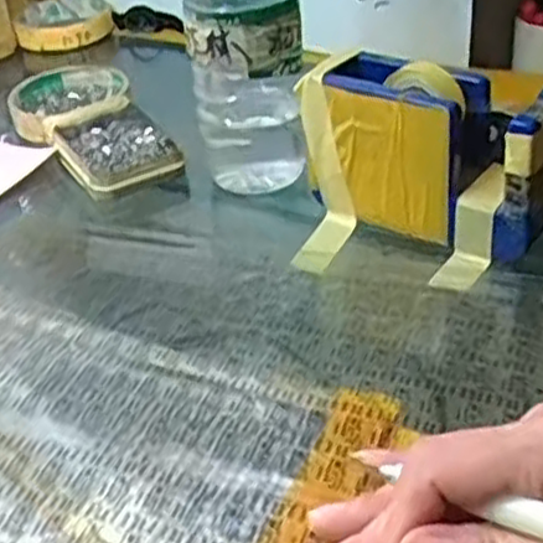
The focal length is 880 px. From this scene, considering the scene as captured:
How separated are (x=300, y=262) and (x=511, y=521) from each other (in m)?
0.219

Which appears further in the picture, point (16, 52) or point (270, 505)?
point (16, 52)

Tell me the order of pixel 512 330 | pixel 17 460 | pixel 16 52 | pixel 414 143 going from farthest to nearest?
pixel 16 52, pixel 414 143, pixel 512 330, pixel 17 460

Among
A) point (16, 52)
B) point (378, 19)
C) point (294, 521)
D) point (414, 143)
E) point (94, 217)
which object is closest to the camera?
point (294, 521)

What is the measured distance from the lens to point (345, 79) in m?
0.457

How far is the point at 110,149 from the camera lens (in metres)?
0.583

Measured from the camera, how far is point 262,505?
0.335 m

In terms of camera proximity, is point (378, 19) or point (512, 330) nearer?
point (512, 330)

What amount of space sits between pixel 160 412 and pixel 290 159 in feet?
0.737

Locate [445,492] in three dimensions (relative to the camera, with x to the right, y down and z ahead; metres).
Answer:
(0.053, 0.068, 0.275)

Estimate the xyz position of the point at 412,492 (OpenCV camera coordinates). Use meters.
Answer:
(0.044, 0.068, 0.279)

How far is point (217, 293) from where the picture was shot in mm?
447

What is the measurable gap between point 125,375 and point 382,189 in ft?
0.553

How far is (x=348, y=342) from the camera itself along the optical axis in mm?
403

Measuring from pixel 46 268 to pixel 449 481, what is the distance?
0.278 metres

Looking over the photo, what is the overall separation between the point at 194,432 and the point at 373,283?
128 millimetres

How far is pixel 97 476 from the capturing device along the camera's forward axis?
1.143 ft

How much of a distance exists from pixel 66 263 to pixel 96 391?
0.369ft

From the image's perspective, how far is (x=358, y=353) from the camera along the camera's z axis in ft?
1.300

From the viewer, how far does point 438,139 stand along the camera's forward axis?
431 millimetres

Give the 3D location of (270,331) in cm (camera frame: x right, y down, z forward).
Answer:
(0.0, 2.8, 41.4)

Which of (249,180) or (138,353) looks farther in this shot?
(249,180)

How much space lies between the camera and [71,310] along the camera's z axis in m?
0.442
